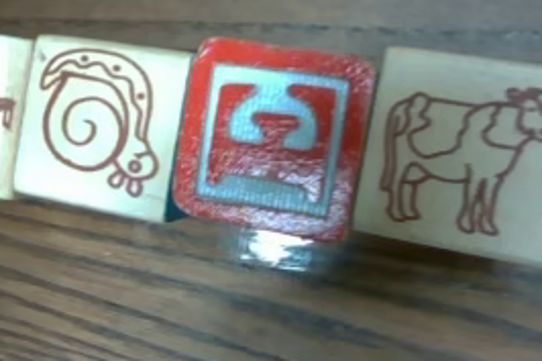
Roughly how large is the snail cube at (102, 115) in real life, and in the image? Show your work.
Physical span ≈ 2.9 cm
Endpoints: (89, 206), (113, 42)
Span in pixels = √((113 − 89)² + (206 − 42)²) = 166 px
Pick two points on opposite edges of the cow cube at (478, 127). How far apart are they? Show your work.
Physical span ≈ 2.9 cm
Endpoints: (454, 250), (491, 62)
Span in pixels = √((491 − 454)² + (250 − 62)²) = 192 px
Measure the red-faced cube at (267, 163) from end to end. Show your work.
Physical span ≈ 2.9 cm
Endpoints: (256, 226), (288, 50)
Span in pixels = √((288 − 256)² + (226 − 50)²) = 179 px
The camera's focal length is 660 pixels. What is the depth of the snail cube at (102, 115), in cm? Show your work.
Distance = focal length × physical span ÷ span in pixels = 660 × 2.9 ÷ 166 = 11.5 cm
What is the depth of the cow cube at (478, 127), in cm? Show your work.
Distance = focal length × physical span ÷ span in pixels = 660 × 2.9 ÷ 192 = 10.0 cm
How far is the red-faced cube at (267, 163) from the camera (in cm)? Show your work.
Distance = focal length × physical span ÷ span in pixels = 660 × 2.9 ÷ 179 = 10.7 cm
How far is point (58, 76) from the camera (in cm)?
11.9
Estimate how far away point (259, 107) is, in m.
0.109
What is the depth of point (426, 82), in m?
0.101
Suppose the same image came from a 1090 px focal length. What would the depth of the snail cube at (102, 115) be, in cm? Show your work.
Distance = focal length × physical span ÷ span in pixels = 1090 × 2.9 ÷ 166 = 19.0 cm
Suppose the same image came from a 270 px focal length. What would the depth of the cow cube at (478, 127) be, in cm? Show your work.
Distance = focal length × physical span ÷ span in pixels = 270 × 2.9 ÷ 192 = 4.1 cm
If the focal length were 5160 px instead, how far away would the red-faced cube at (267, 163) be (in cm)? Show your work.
Distance = focal length × physical span ÷ span in pixels = 5160 × 2.9 ÷ 179 = 83.6 cm
